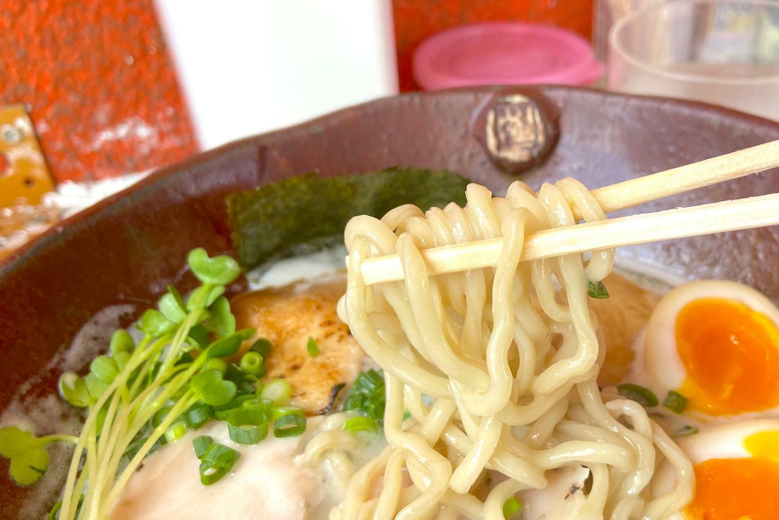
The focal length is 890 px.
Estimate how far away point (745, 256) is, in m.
0.241
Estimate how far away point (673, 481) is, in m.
0.197
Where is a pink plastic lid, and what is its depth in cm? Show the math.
Pixel: (503, 57)
Opposite edges: (412, 57), (592, 55)
Apparent size = √((592 - 412)² + (57 - 55)²) = 180 px
Physical size ≈ 6.7 cm
Distance from the camera = focal length · physical size / apparent size = 890 · 6.7 / 180 = 33.1 cm
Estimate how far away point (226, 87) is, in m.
0.255
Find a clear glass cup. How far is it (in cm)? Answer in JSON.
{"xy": [735, 56], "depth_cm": 32.6}
